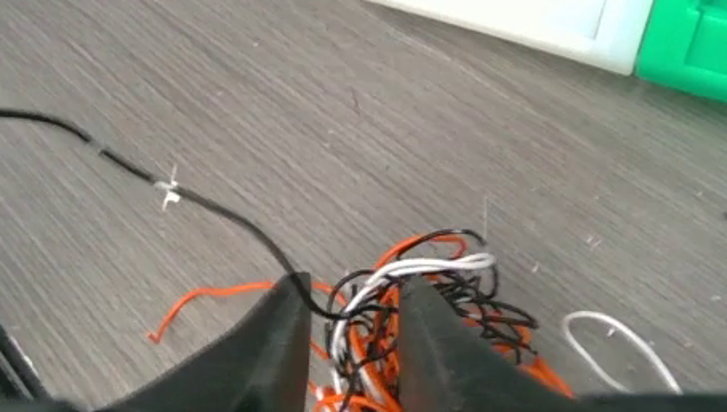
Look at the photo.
> Which is the far one, the spot at pixel <128, 172> or the spot at pixel <641, 185>?
The spot at pixel <128, 172> is deeper.
> Which is closer to where the photo was taken from, the spot at pixel <207, 23> or the spot at pixel <666, 247>?
The closer one is the spot at pixel <666, 247>.
> Determine whether the spot at pixel <575, 241> is positioned at a distance of less than 35cm from the camera.
yes
> What's the depth of the spot at pixel <698, 34> in this frame in centimeters?
22.8cm.
